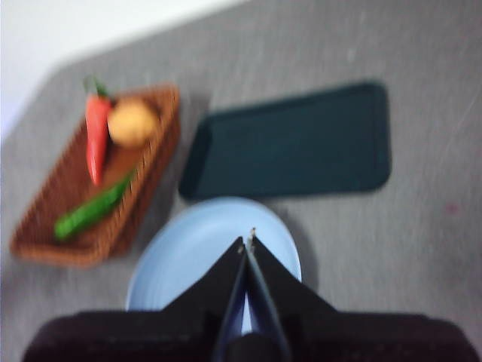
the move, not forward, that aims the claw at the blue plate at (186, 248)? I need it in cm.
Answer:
7.3 centimeters left, 15.5 centimeters down
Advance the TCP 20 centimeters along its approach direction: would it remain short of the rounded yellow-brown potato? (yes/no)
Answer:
yes
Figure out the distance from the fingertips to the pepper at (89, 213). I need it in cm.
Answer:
~40.3 centimeters
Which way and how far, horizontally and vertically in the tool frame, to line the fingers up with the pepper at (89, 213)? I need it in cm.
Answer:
21.7 centimeters left, 14.1 centimeters down
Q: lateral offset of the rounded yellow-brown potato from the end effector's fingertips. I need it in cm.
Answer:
16.7 centimeters left
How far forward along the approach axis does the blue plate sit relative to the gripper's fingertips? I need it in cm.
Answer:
~23.9 centimeters
